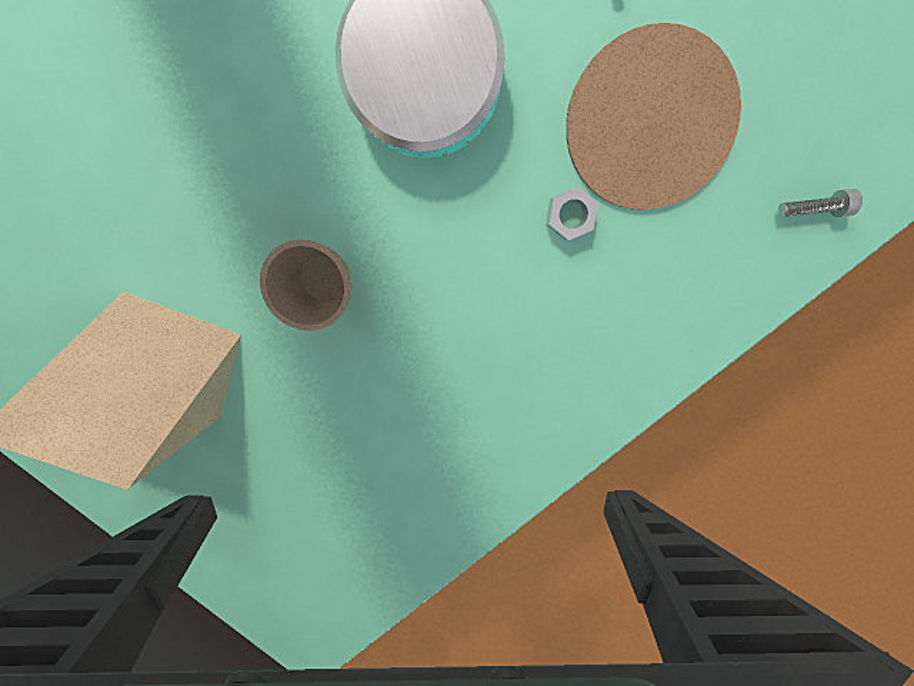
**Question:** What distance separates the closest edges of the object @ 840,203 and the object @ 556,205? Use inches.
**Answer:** About 4 inches.

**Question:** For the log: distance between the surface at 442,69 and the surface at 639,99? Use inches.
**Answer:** About 4 inches.

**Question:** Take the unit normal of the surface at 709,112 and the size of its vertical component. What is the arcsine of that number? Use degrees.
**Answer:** About 90 degrees.

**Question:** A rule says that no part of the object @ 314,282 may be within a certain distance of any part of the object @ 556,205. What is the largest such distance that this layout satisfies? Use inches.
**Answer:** About 5 inches.

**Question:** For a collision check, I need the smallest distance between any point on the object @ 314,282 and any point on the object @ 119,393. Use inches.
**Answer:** About 2 inches.

